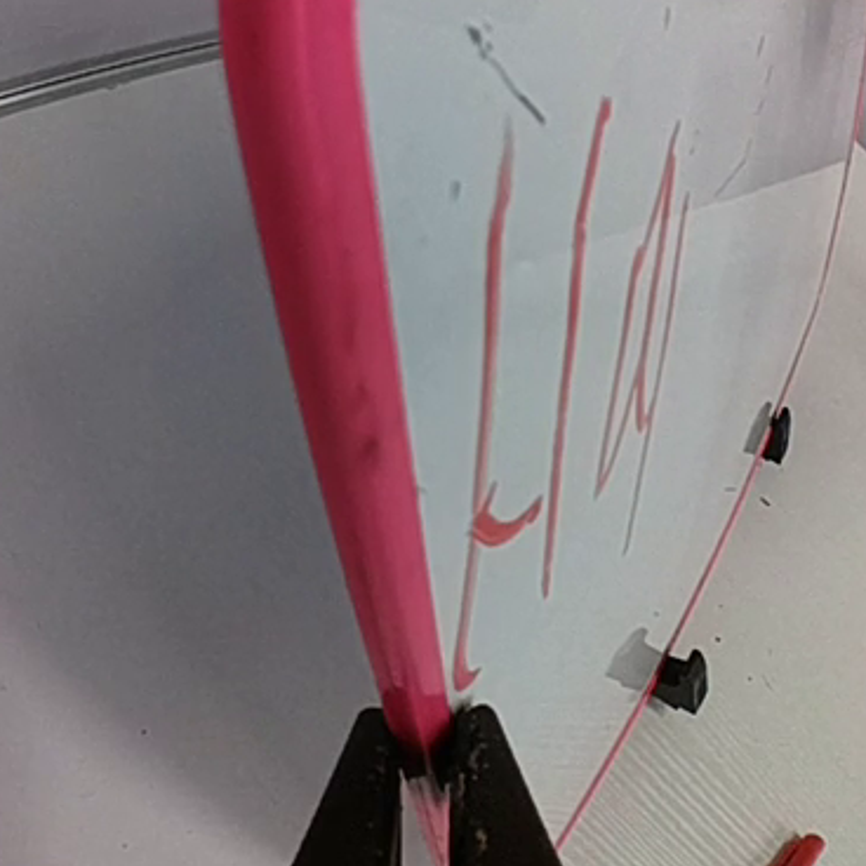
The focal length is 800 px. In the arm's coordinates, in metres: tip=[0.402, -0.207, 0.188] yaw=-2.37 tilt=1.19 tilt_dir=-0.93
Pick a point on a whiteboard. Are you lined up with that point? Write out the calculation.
Whiteboard: pixel (544, 22)
Where the gripper would land if it went straight down: (436, 731)
Error right in the picture ≈ -0.016 m (measured parallel to the ground, though from here the point appears right of the landing spot)
Error up in the picture ≈ 0.031 m
Picture right, in the arm's axes = (cos(yaw), sin(yaw)) = (cos(-2.37), sin(-2.37)) = (-0.717, -0.697)
Picture up, in the arm's axes = (-sin(yaw), cos(yaw)) = (0.697, -0.717)
Move = error right × picture right + error up × picture up = -0.016 × (-0.717, -0.697) + 0.031 × (0.697, -0.717) = (0.033, -0.011) m
Target = tip + move = (0.402, -0.207) + (0.033, -0.011) = (0.435, -0.218) m
Length of the move = √(0.033² + (-0.011)²) = 0.035 m
Lined up (within 0.02 m)? 0.035 ≥ 0.02, so no
